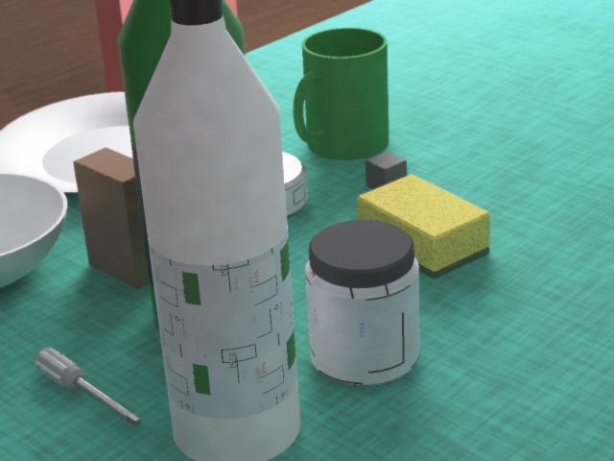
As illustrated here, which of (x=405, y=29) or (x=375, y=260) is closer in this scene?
(x=375, y=260)

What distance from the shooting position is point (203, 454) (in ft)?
2.717

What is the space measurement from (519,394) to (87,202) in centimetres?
38.5

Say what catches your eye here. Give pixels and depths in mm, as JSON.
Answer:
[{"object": "screwdriver", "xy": [77, 380], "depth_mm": 901}, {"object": "box", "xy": [111, 215], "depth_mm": 1011}]

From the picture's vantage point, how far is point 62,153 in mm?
1256

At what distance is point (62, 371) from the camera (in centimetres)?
90.5

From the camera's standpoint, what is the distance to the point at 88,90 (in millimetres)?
3175

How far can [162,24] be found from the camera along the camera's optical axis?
2.761 ft

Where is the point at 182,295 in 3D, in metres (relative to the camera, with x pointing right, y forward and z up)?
(-0.076, 0.769, -0.040)

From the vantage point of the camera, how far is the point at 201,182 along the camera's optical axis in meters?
0.725

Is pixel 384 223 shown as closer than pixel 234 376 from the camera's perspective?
No

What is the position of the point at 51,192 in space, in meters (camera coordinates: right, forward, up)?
(-0.221, 1.086, 0.033)

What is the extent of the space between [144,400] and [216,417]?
0.106m

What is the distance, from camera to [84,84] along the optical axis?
320.9 centimetres

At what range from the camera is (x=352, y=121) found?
119.9cm

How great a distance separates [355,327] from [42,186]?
0.363 m

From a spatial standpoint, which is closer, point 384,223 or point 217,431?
point 217,431

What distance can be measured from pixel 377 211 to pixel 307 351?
0.165 metres
